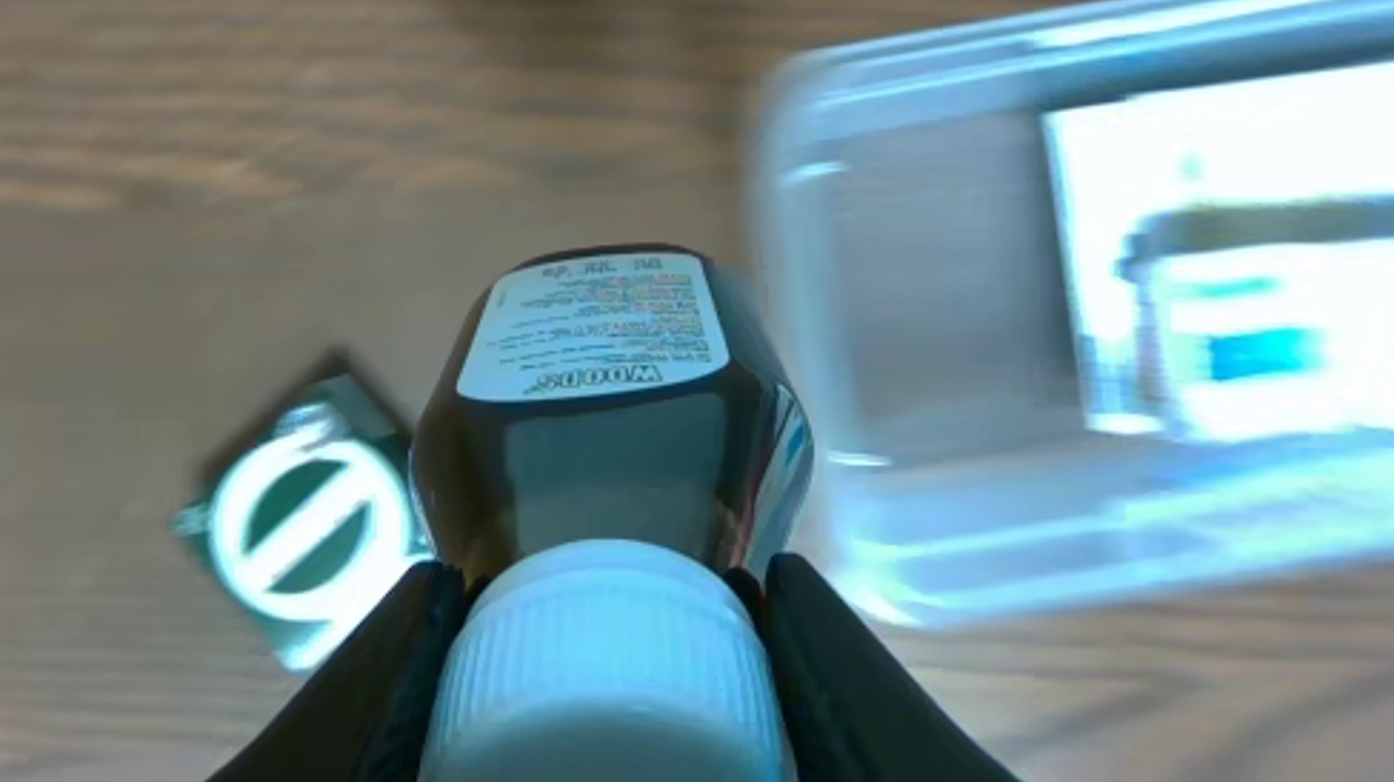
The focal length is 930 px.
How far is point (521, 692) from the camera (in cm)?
6.7
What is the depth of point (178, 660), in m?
0.306
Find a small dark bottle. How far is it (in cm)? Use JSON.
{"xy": [612, 446], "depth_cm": 9.1}
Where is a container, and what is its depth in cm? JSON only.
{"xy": [1126, 206], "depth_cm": 27.7}
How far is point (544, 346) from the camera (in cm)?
10.6
